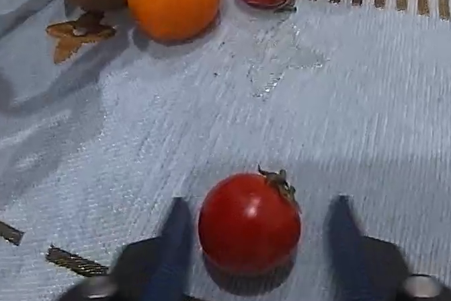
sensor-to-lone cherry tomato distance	0.102 meters
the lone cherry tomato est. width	0.028 meters
